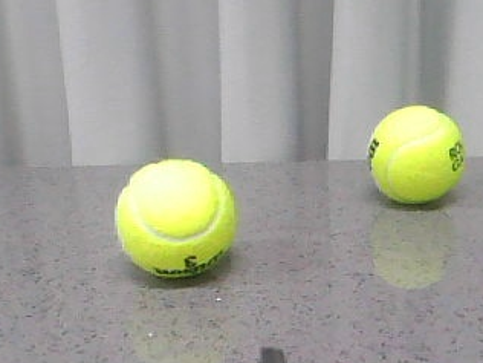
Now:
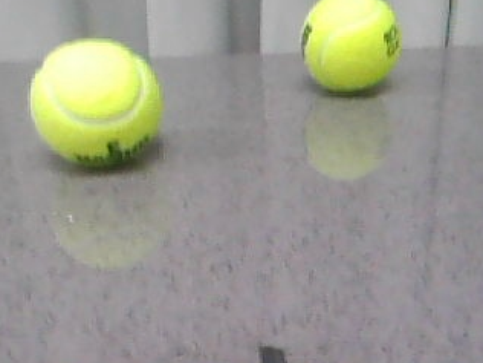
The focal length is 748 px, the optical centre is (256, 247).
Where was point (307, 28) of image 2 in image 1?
[374, 142]
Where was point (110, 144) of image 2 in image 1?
[188, 259]
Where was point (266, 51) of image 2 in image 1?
[333, 158]
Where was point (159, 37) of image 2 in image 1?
[232, 144]
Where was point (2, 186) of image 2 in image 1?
[86, 296]
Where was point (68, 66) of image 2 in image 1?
[152, 185]
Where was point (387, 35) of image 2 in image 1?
[452, 151]
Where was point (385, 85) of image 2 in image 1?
[450, 196]
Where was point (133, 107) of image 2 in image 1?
[210, 225]
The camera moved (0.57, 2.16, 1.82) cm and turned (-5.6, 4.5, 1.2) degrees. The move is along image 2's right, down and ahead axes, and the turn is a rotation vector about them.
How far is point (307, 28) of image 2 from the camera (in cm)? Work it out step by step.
In image 1: (374, 142)
Lens distortion: small
Corrected for the turn = (374, 142) rotated by (5.6, -4.5, -1.2) degrees = (313, 66)
Shift in y = 66 - 28 = 38 px
Pixels from centre = 66 - 247 = -181 px
Depth = (focal length * move down - pixels from centre * move ahead) / shift = (748 * 2.16 - (-181) * 1.82) / 38 = (1615.68 - (-329.42)) / 38 = 1945.1 / 38 = 51.2 cm
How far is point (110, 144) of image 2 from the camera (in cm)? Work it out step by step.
In image 1: (188, 259)
Lens distortion: small
Corrected for the turn = (188, 259) rotated by (5.6, -4.5, -1.2) degrees = (127, 188)
Shift in y = 188 - 144 = 44 px
Pixels from centre = 188 - 247 = -59 px
Depth = (focal length * move down - pixels from centre * move ahead) / shift = (748 * 2.16 - (-59) * 1.82) / 44 = (1615.68 - (-107.38)) / 44 = 1723.06 / 44 = 39.2 cm
